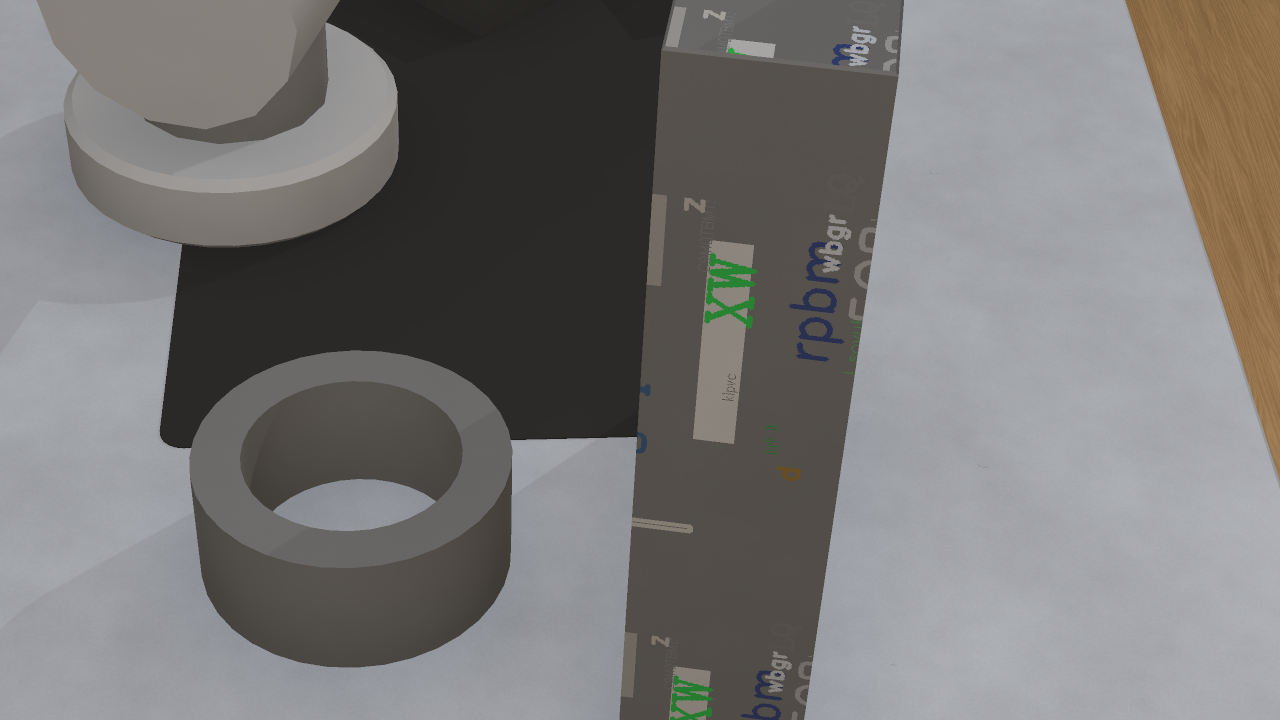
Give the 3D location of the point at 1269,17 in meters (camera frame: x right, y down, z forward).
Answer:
(0.741, -0.403, 2.531)

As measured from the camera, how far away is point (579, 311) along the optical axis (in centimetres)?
88.0

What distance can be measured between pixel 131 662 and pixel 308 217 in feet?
0.790

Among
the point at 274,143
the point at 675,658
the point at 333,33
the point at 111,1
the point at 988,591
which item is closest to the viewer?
the point at 675,658

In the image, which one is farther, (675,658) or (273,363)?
(273,363)

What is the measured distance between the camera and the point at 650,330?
0.569 meters

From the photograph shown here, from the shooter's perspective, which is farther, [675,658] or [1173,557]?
[1173,557]

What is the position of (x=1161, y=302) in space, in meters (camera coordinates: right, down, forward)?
(0.219, -0.024, 0.905)

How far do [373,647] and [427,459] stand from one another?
8.5 centimetres

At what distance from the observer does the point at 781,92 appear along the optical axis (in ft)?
1.694

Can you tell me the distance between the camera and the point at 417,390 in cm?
76.6

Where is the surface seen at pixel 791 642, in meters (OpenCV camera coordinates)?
(0.045, 0.084, 0.637)

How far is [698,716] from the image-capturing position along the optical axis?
664mm

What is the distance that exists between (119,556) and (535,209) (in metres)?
0.258

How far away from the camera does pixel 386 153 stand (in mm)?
928

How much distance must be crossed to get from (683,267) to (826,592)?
0.244 m

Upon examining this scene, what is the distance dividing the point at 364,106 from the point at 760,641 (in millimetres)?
378

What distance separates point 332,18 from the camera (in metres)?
1.045

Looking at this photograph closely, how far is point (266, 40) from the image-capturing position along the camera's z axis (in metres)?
0.838

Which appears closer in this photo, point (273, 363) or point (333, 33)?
point (273, 363)

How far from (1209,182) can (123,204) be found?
5.239ft

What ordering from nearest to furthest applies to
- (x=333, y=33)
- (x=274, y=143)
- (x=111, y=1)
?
(x=111, y=1), (x=274, y=143), (x=333, y=33)

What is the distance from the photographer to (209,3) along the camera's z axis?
0.833 m
